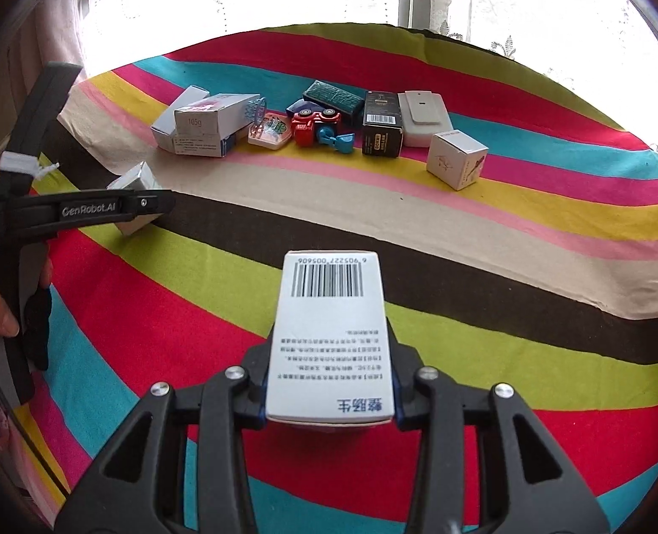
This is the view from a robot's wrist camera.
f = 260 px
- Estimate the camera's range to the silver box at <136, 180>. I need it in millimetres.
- about 149 millimetres
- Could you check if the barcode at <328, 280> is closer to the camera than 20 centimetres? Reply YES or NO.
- YES
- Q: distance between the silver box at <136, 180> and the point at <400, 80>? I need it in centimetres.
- about 31.5 centimetres
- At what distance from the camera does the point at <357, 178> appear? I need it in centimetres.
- about 21.6 centimetres
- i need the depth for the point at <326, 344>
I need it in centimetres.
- about 8.2 centimetres
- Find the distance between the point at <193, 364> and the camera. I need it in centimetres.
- about 11.7 centimetres
